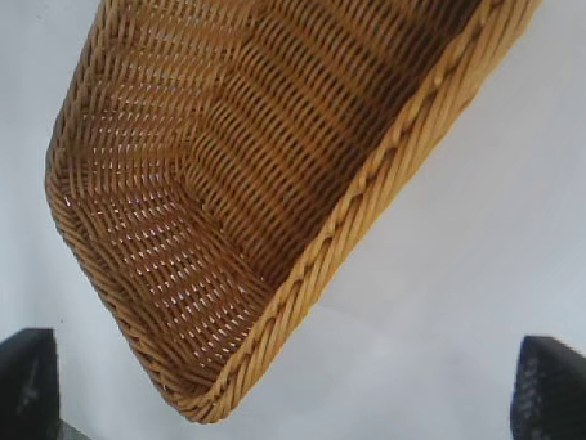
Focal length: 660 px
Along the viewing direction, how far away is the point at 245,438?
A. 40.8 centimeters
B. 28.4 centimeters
A. 40.8 centimeters
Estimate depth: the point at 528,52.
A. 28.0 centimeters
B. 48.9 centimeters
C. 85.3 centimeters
A. 28.0 centimeters
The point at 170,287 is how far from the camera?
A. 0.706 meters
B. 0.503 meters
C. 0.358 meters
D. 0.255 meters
C. 0.358 meters
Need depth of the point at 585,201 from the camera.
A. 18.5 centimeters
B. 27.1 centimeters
B. 27.1 centimeters
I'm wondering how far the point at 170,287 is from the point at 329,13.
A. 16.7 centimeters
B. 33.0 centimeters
A. 16.7 centimeters
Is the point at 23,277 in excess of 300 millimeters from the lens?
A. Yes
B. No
A. Yes
